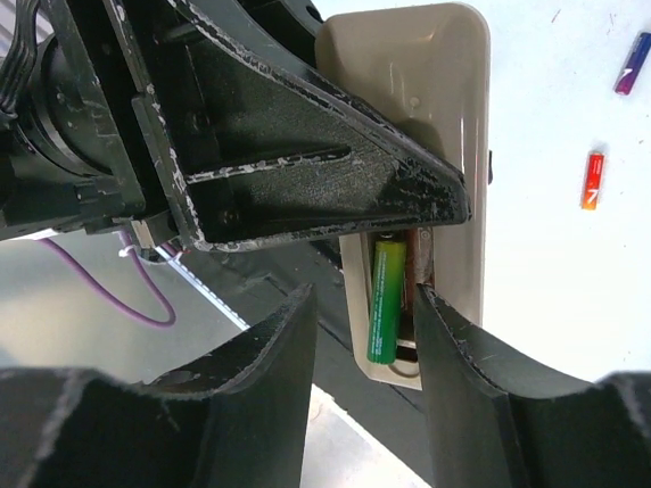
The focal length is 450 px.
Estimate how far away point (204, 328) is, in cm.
49.4
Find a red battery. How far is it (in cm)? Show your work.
Position in the image: (595, 165)
Edges: (588, 210), (597, 152)
Apparent size = √((597 - 588)² + (210 - 152)²) = 59 px
Physical size ≈ 4.5 cm
Distance = focal length × physical size / apparent size = 450 × 4.5 / 59 = 34.3 cm
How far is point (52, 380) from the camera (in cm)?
3.4
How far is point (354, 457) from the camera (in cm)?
46.7
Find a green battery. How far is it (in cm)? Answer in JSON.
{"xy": [388, 280], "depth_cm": 14.5}
